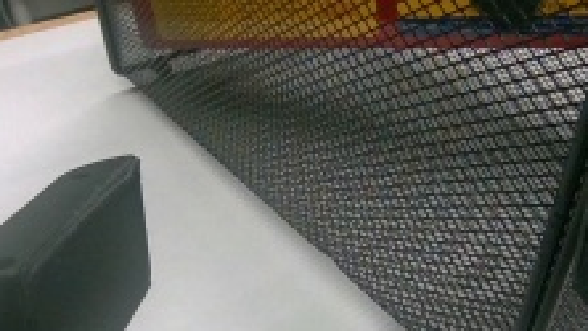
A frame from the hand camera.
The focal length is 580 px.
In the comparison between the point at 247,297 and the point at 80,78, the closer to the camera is the point at 247,297.
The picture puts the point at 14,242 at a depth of 7.8 centimeters.
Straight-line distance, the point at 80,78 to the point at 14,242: 33.2 centimeters.
